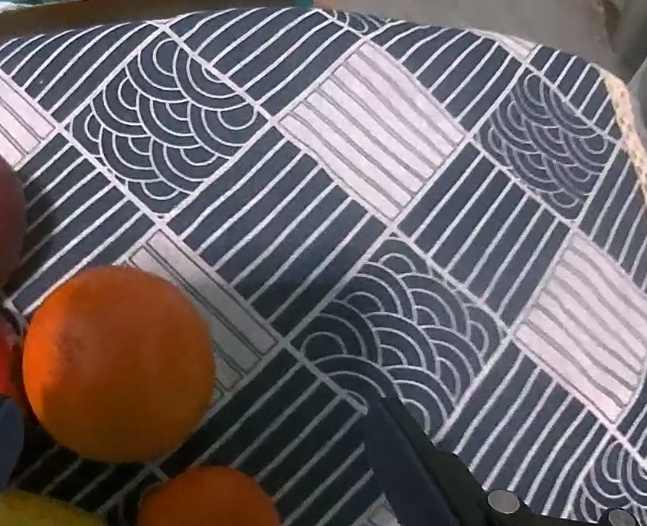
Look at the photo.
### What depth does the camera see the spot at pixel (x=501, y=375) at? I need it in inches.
7.8 in

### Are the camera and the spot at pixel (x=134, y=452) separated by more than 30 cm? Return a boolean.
false

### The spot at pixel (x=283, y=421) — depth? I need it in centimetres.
17.8 cm

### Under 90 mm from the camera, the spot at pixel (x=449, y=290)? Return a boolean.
false

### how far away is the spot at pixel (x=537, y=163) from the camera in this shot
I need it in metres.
0.241 m

